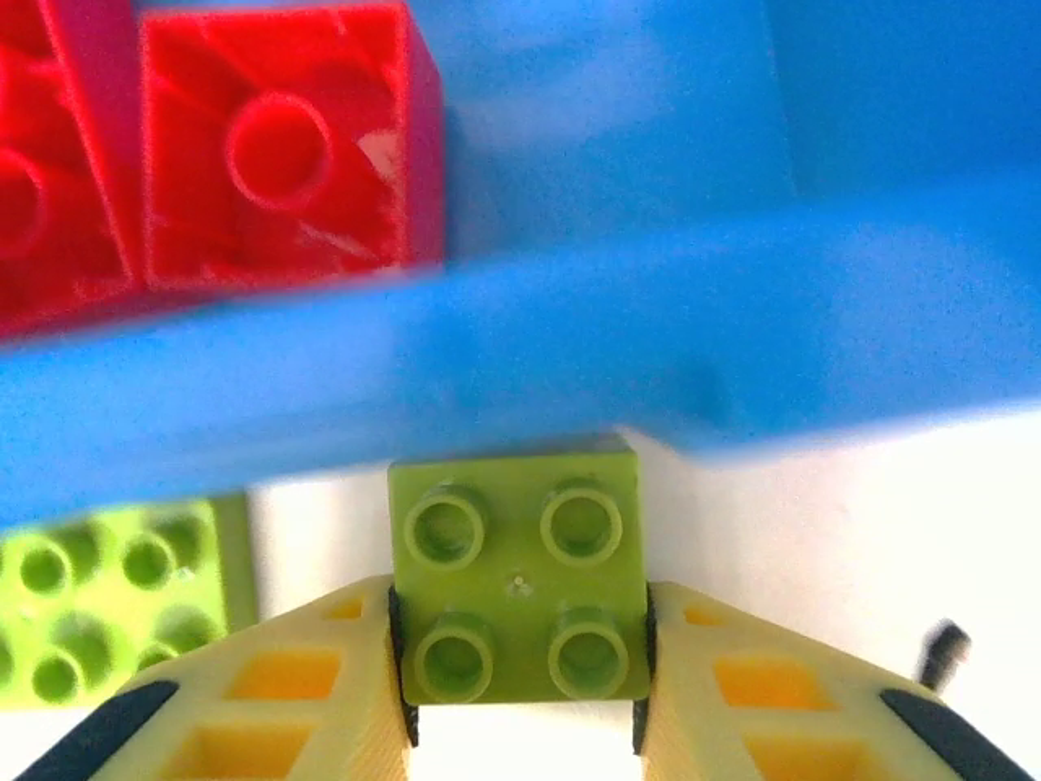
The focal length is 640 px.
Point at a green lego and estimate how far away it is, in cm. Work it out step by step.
Pixel: (518, 545)
Endpoints: (511, 454), (528, 700)
Size in pixels = √((528 − 511)² + (700 − 454)²) = 247 px
Actual size ≈ 3.1 cm
Distance from the camera = focal length × actual size ÷ size in pixels = 640 × 3.1 ÷ 247 = 8.0 cm
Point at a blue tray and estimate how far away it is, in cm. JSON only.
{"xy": [825, 134], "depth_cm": 7.8}
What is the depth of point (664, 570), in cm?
9.6
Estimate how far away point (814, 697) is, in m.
0.065
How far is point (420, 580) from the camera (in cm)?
8.0
